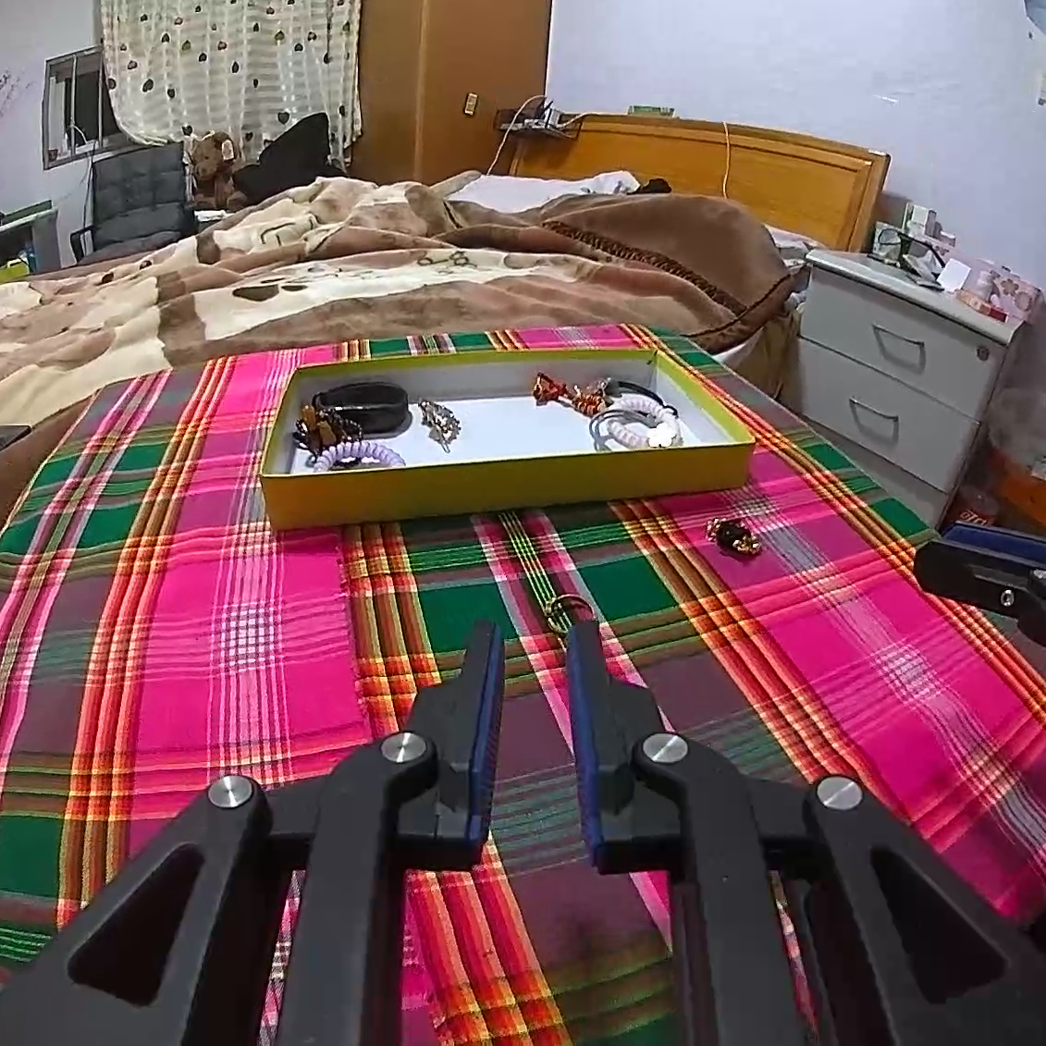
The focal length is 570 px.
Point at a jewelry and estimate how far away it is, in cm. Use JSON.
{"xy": [353, 450], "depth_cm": 32.6}
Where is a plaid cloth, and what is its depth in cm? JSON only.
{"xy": [138, 643], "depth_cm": 20.3}
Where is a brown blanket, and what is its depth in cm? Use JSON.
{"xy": [338, 259], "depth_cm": 106.2}
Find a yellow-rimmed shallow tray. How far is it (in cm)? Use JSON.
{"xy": [512, 438], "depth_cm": 37.3}
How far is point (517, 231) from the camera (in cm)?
115.7
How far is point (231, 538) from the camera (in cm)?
26.9
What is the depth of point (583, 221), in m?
1.11
